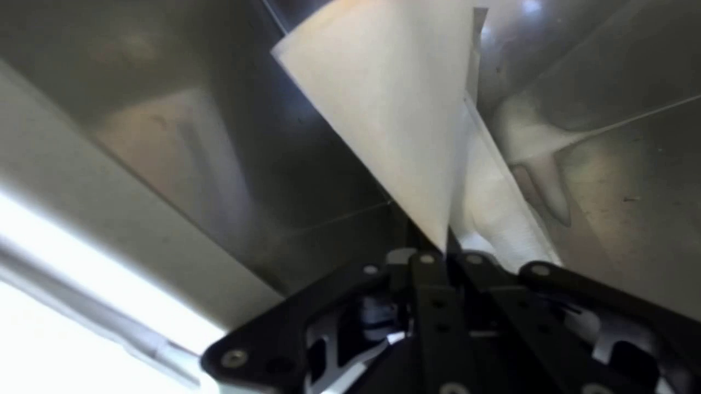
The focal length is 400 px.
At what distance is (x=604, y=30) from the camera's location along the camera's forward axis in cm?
21.7

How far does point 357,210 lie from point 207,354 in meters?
0.229

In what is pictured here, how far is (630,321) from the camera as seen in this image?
98mm

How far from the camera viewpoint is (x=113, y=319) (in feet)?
0.266

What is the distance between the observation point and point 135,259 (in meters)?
0.077

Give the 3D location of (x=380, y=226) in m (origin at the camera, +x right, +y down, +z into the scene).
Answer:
(0.022, 0.022, 0.314)

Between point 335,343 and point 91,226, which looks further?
point 335,343

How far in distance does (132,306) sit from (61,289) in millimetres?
13

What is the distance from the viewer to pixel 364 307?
11.8 cm

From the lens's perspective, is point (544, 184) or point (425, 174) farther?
point (544, 184)

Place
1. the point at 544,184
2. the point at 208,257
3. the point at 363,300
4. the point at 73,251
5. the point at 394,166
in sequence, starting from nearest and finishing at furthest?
the point at 73,251 < the point at 208,257 < the point at 363,300 < the point at 394,166 < the point at 544,184

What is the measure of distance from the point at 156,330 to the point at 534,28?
0.224 m

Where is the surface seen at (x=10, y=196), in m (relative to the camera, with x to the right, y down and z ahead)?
(-0.053, 0.000, 0.062)

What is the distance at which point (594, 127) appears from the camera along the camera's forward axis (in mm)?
262

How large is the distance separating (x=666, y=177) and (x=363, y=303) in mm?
286

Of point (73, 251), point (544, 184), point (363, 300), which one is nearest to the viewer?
point (73, 251)

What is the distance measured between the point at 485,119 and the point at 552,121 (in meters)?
0.043

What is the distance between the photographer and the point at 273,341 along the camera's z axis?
0.293 ft

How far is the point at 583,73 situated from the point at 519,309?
196 millimetres

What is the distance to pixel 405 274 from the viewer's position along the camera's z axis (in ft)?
0.416

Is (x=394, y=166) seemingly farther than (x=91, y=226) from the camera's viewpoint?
Yes

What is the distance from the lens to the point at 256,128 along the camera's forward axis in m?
0.255

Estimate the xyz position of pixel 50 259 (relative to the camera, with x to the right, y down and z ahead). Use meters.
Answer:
(-0.053, 0.011, 0.071)
